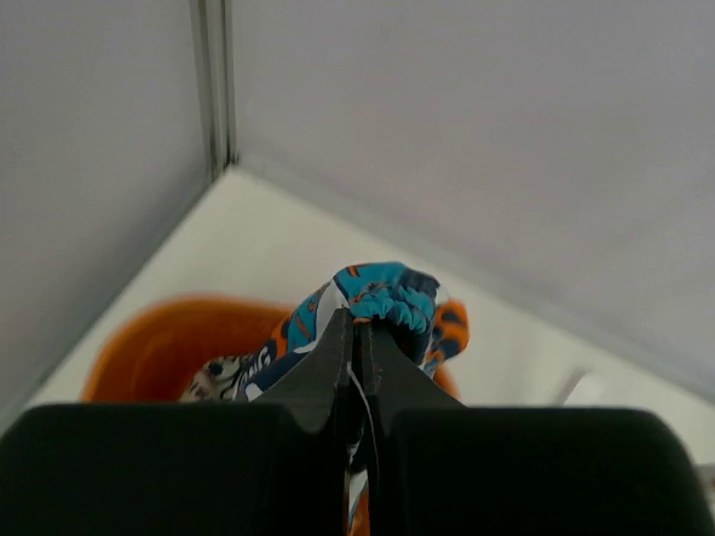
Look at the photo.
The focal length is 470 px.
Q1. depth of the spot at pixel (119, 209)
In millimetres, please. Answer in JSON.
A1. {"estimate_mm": 510}

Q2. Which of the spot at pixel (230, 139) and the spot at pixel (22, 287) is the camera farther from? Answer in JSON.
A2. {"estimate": "spot at pixel (230, 139)"}

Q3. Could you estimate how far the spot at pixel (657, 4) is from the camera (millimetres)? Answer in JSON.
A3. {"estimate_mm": 326}

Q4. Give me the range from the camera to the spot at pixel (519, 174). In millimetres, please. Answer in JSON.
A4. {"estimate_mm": 481}

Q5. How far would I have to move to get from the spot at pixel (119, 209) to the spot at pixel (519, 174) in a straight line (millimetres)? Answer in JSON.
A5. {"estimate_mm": 426}

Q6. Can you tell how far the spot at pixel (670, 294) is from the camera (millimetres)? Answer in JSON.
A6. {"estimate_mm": 519}

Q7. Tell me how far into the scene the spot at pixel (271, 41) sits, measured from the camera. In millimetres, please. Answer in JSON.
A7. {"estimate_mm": 482}

